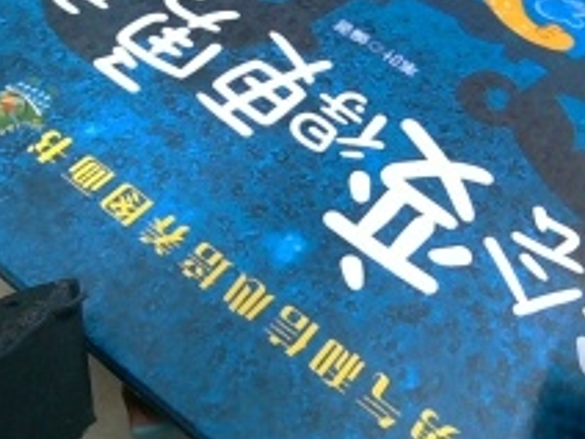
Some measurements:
> How far is the surface at 437,28 from where the picture was taken?
approximately 0.149 m
> Need depth of the blue cover located at 393,167 from the camera.
approximately 0.113 m
> What depth would a depth sensor at the camera report for the surface at 578,183?
approximately 0.118 m
